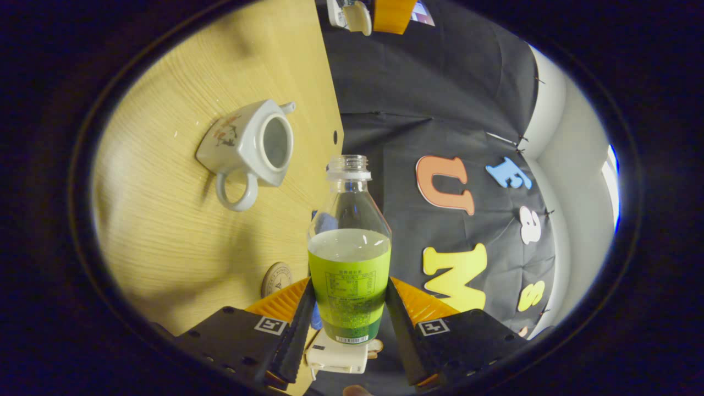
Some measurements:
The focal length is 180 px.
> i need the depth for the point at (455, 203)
0.664m
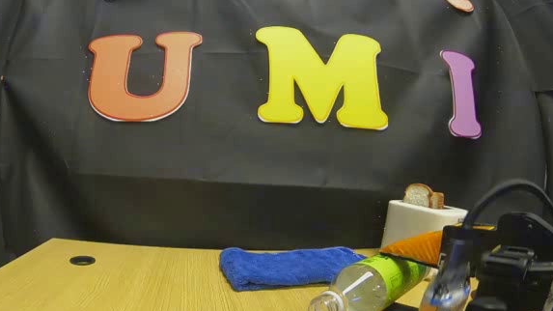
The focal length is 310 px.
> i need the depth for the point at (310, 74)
0.767m
